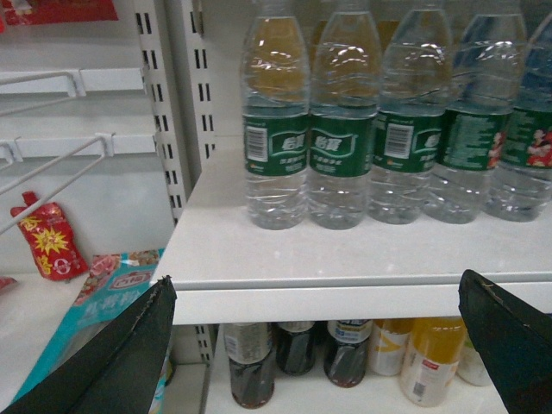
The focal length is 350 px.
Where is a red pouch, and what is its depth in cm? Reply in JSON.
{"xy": [47, 230], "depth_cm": 62.7}
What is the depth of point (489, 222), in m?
0.37
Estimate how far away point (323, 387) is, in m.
0.52
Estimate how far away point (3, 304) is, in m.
0.61
